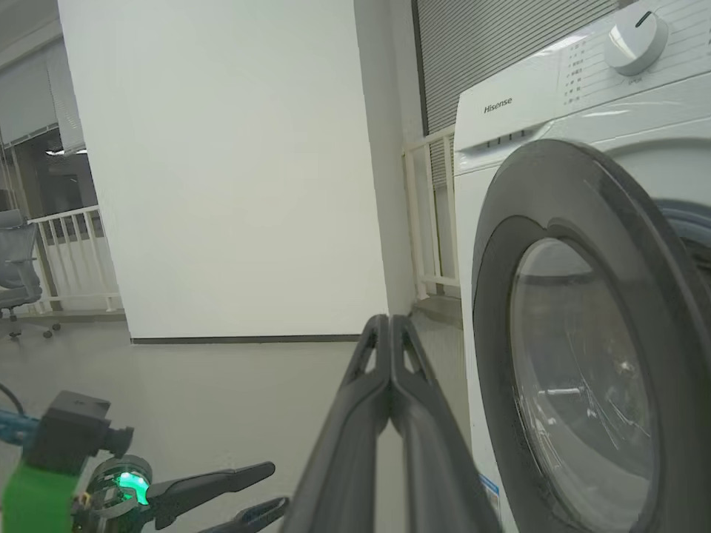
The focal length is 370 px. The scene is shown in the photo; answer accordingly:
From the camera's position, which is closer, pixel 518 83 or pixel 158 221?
pixel 518 83

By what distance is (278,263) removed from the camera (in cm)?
182.0

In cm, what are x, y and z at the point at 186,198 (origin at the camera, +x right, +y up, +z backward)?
(-86.9, 35.0, -191.3)

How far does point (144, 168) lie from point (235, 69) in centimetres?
73.0

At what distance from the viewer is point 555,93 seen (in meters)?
0.392

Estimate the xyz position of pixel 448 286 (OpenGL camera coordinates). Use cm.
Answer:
(48.5, -10.6, -185.9)

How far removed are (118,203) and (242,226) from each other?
770 mm

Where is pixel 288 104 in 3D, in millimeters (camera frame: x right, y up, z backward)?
(-299, 732, -1642)

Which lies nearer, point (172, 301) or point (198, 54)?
point (198, 54)

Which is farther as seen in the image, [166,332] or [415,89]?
[166,332]

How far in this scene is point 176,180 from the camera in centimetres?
190.7

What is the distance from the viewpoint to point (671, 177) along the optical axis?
280 mm

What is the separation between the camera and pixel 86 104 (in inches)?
77.35

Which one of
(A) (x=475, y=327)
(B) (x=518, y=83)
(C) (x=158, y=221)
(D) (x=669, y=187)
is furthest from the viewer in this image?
(C) (x=158, y=221)

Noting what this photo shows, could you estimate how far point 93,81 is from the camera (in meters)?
1.926

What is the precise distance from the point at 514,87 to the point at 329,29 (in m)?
1.337

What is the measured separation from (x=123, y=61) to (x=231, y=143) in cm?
73.3

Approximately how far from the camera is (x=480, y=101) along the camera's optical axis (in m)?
0.513

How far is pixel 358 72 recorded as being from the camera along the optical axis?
1512 millimetres

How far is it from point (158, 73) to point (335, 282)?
135.1cm

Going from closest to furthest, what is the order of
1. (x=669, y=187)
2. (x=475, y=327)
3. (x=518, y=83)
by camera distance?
(x=669, y=187), (x=518, y=83), (x=475, y=327)

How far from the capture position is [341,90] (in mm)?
1551

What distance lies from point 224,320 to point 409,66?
5.311 ft
